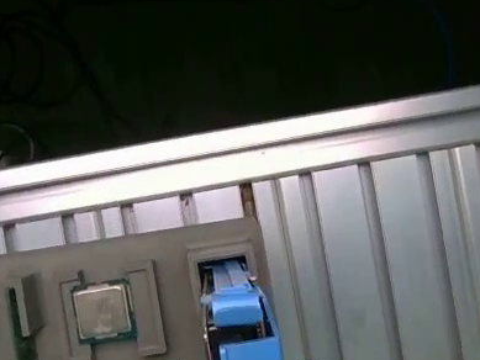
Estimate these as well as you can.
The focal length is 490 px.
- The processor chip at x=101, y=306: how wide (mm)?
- 34 millimeters.
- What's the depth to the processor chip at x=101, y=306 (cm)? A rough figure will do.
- 30 centimeters.
